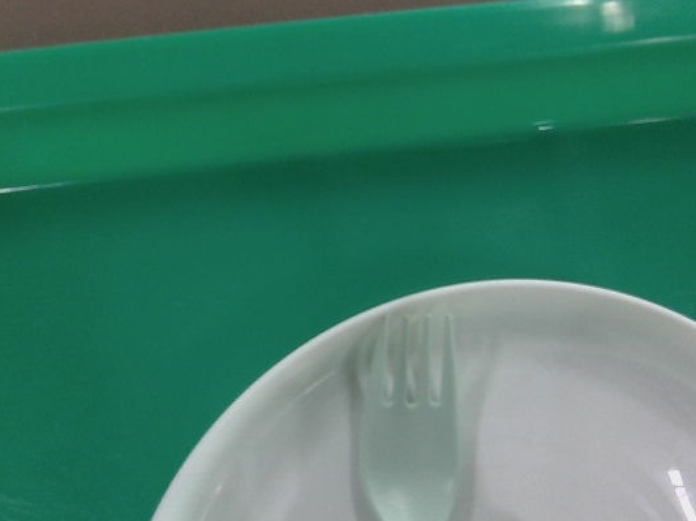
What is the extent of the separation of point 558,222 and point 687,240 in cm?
3.7

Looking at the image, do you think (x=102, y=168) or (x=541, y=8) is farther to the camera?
(x=102, y=168)

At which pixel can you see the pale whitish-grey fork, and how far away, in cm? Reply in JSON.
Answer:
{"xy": [408, 435], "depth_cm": 15.2}

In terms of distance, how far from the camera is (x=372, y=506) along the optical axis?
0.498 ft

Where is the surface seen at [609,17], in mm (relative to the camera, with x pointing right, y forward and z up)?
(60, 136, 56)

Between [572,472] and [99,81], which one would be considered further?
[572,472]

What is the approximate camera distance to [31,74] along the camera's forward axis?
134mm

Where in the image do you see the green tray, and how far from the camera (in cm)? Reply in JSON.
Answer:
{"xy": [214, 267], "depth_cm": 16.4}

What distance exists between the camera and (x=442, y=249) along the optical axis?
16.5 centimetres

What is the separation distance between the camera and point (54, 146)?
0.15 m

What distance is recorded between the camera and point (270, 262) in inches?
6.47

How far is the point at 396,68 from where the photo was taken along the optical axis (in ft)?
0.44

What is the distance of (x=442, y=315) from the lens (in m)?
0.15

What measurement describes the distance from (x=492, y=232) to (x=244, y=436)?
0.275 ft

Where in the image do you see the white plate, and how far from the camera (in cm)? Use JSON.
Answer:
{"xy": [604, 435], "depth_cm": 15.6}

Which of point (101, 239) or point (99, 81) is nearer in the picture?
point (99, 81)

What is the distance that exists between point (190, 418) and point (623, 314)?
114 millimetres

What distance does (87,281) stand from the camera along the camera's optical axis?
0.16 m

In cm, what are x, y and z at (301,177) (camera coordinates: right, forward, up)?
(-1.3, 16.5, 2.3)
